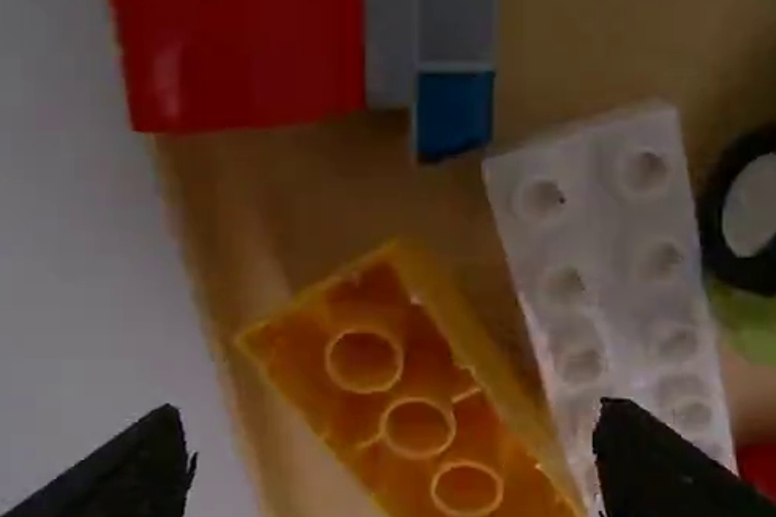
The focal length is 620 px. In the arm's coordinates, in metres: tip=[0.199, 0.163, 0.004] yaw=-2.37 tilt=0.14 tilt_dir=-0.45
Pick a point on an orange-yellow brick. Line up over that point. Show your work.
Orange-yellow brick: at (394, 418)
Where the gripper would land: (397, 390)
Error right in the picture ≈ -0.001 m
Error up in the picture ≈ -0.009 m
Picture right, in the arm's axes = (cos(yaw), sin(yaw)) = (cos(-2.37), sin(-2.37)) = (-0.717, -0.697)
Picture up, in the arm's axes = (-sin(yaw), cos(yaw)) = (0.697, -0.717)
Move = error right × picture right + error up × picture up = -0.001 × (-0.717, -0.697) + (-0.009) × (0.697, -0.717) = (-0.006, 0.007) m
Target = tip + move = (0.199, 0.163) + (-0.006, 0.007) = (0.193, 0.170) m
Length of the move = √((-0.006)² + 0.007²) = 0.009 m
Lined up to begin with (within 0.02 m)? 0.009 < 0.02, so yes
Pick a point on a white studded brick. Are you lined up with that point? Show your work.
White studded brick: at (615, 263)
Where the gripper would land: (397, 390)
Error right in the picture ≈ 0.038 m
Error up in the picture ≈ 0.019 m
Picture right, in the arm's axes = (cos(yaw), sin(yaw)) = (cos(-2.37), sin(-2.37)) = (-0.717, -0.697)
Picture up, in the arm's axes = (-sin(yaw), cos(yaw)) = (0.697, -0.717)
Move = error right × picture right + error up × picture up = 0.038 × (-0.717, -0.697) + 0.019 × (0.697, -0.717) = (-0.014, -0.040) m
Target = tip + move = (0.199, 0.163) + (-0.014, -0.040) = (0.185, 0.123) m
Length of the move = √((-0.014)² + (-0.040)²) = 0.042 m
Lined up (within 0.02 m)? 0.042 ≥ 0.02, so no
